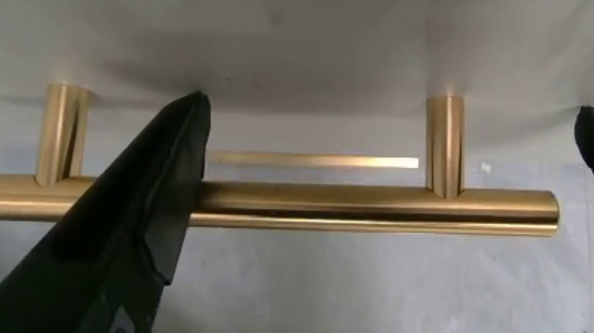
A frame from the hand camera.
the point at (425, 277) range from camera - 0.47 m
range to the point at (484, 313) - 0.47 m
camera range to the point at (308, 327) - 0.48 m
